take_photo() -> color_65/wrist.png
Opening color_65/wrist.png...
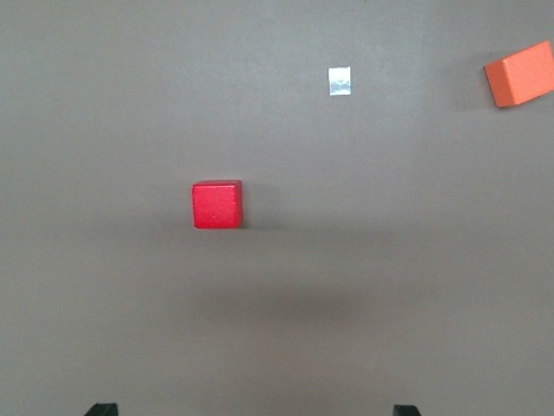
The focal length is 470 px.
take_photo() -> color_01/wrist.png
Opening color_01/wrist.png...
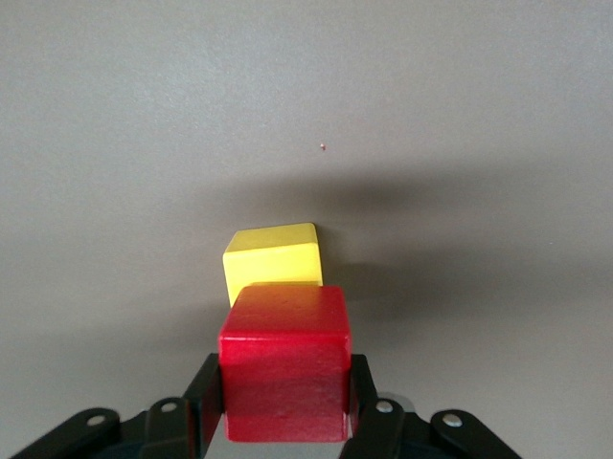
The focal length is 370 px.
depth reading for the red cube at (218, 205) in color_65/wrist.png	0.511 metres
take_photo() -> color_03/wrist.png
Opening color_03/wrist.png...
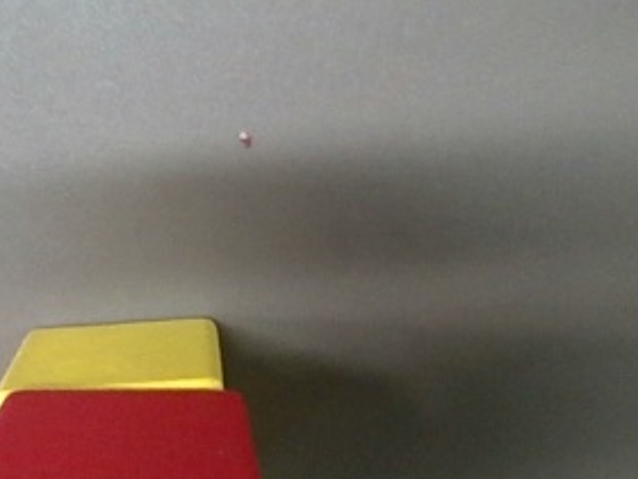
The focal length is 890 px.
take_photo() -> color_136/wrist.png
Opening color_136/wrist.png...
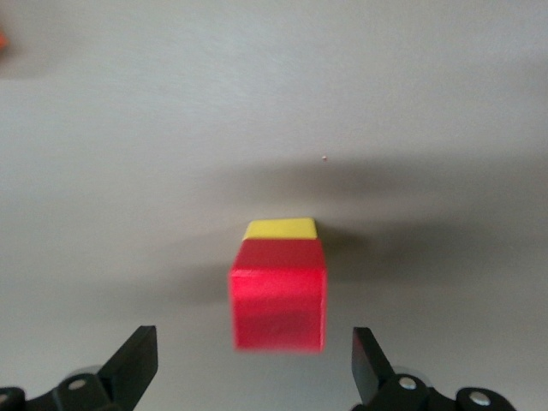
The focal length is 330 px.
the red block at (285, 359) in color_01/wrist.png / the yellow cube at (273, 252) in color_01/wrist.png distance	0.063 metres
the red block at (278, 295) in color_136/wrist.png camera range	0.172 metres
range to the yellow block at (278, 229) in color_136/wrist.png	0.241 metres
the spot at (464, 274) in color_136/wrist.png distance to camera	0.267 metres
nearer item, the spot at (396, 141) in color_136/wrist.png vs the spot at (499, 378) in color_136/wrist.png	the spot at (396, 141) in color_136/wrist.png
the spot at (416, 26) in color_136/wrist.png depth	0.222 metres
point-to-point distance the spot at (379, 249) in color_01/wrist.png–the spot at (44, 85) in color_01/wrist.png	0.217 metres
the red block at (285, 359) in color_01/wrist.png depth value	0.140 metres
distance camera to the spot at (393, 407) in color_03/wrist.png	0.242 metres
